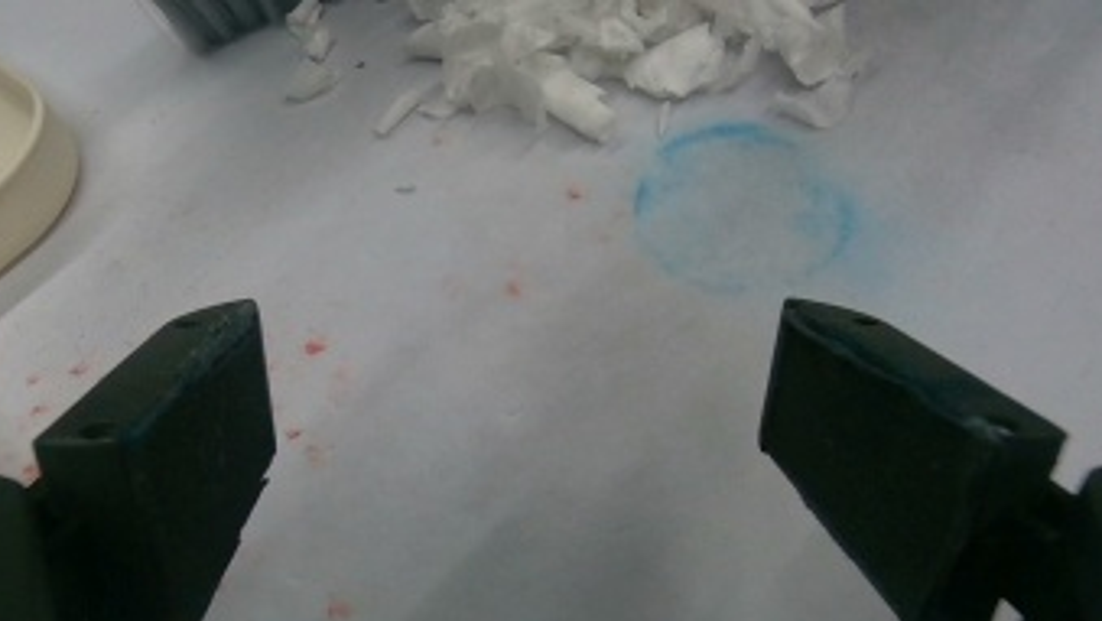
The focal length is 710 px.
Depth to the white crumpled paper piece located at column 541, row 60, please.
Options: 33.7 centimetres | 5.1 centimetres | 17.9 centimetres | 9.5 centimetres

17.9 centimetres

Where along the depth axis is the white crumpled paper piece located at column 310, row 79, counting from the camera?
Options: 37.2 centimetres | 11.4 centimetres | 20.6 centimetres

20.6 centimetres

